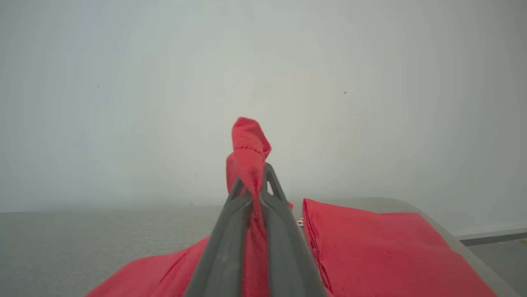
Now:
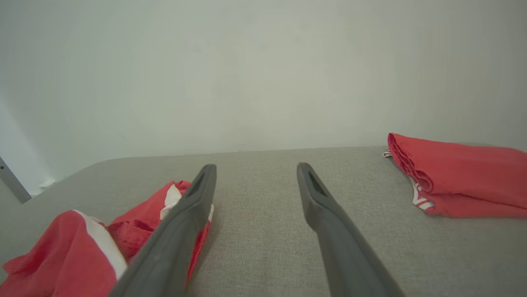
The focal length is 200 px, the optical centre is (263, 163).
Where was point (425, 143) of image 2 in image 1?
[336, 213]
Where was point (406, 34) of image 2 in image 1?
[320, 91]
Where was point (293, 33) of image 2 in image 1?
[208, 81]
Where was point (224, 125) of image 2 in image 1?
[134, 173]
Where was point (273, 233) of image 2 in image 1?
out of view
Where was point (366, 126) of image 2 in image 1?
[290, 175]
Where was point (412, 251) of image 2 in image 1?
out of view
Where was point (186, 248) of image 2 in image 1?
on the gripper
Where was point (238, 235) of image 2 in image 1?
out of view
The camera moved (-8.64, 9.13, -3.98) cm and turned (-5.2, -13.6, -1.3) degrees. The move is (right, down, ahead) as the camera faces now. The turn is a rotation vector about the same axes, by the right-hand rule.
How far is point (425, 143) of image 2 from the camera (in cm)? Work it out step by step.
Same point in image 1: (336, 213)
Lens distortion: small
Without the rotation = (336, 213) rotated by (5.2, 13.6, 1.3) degrees = (393, 201)
Disparity in y = 201 − 143 = 58 px
Pixels from centre = 201 − 163 = 38 px
Depth = (focal length × move down − pixels from centre × move ahead) / disparity = (200 × 9.13 − 38 × (-3.98)) / 58 = (1826 − (-151.24)) / 58 = 1977.24 / 58 = 34.1 cm
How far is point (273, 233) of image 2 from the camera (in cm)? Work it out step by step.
Same point in image 1: out of view, so can't triangulate
Depth by eye ≈ 24.2 cm
